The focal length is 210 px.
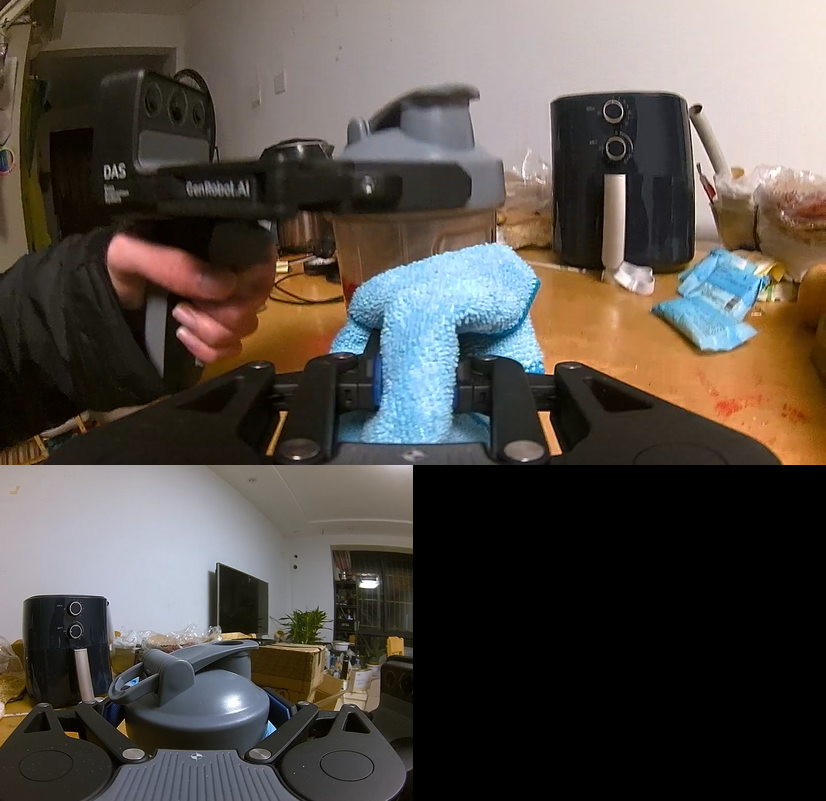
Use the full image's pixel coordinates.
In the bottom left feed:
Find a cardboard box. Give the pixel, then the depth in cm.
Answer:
(287, 663), 42.1 cm

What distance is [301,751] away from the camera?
0.060 meters

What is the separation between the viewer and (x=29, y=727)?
6.3 centimetres

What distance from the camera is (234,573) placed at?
1.767 meters

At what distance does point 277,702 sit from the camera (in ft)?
0.362

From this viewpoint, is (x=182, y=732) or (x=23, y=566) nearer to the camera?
(x=182, y=732)

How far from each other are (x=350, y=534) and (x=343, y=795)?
3.941 meters

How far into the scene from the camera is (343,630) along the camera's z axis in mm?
3087

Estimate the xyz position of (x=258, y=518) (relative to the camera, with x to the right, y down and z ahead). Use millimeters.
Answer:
(663, -1449, 2365)

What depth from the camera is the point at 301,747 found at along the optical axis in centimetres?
6.2

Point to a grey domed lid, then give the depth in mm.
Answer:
(198, 706), 91 mm

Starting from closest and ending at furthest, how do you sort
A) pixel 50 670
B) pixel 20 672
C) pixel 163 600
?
pixel 50 670
pixel 20 672
pixel 163 600

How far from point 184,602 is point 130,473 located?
0.969 meters

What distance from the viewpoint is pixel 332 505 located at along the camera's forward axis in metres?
2.046

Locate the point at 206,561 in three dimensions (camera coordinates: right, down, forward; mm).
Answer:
(5, -560, 1613)

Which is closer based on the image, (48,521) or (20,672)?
(20,672)

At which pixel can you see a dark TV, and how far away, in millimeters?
[241,599], 1867 millimeters

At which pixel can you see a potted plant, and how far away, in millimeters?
[307, 622], 1947 millimeters

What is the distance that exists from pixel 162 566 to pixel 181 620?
15.10 inches

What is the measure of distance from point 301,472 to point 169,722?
2449 millimetres

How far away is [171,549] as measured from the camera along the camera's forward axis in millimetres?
1327
